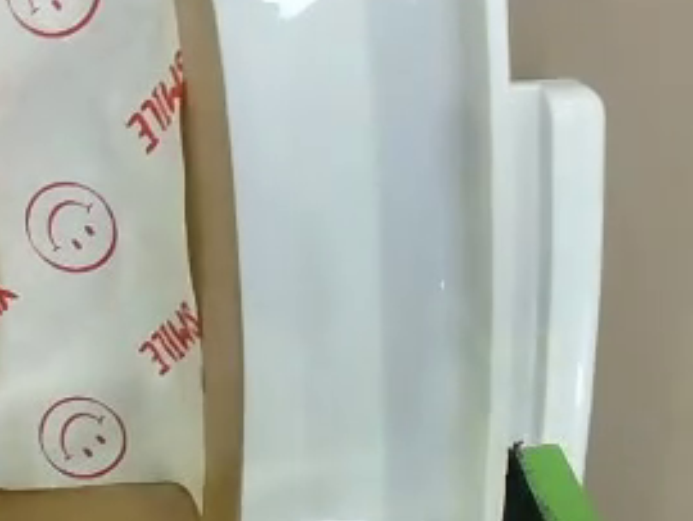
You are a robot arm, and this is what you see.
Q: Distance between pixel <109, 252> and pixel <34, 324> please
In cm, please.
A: They're about 2.1 centimetres apart.
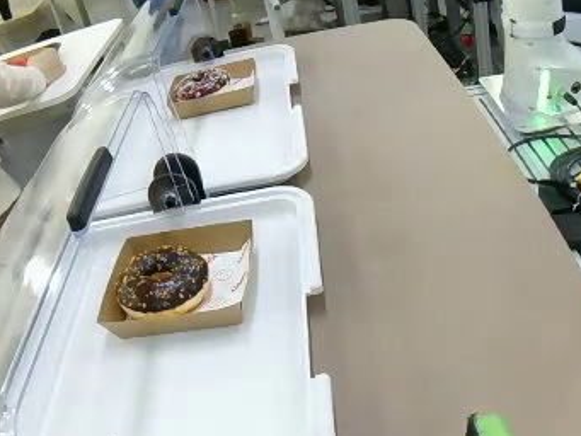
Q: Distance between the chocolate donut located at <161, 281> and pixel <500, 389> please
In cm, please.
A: They're about 32.3 centimetres apart.
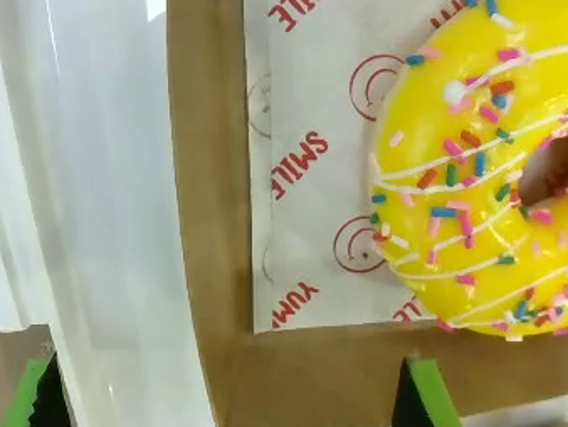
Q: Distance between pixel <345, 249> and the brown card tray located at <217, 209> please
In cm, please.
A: They're about 4.2 centimetres apart.
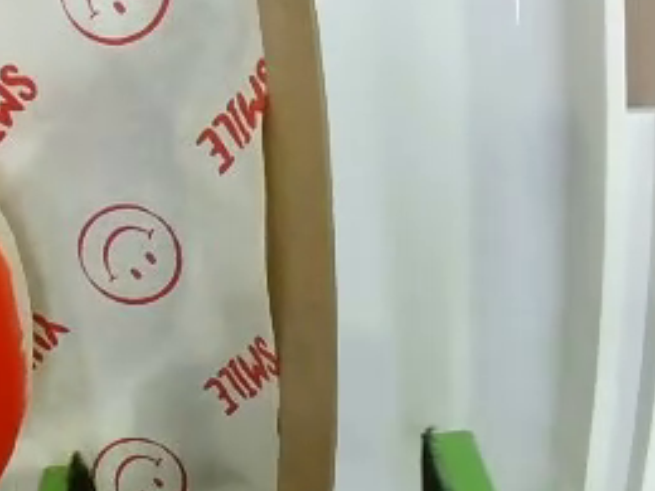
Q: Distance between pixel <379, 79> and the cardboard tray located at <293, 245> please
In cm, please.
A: They're about 3.0 centimetres apart.
